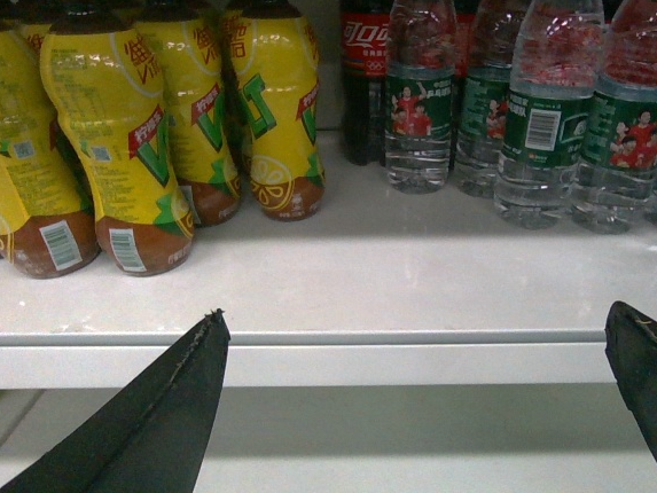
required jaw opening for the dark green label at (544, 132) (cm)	5.8
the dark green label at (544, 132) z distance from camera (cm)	35.9
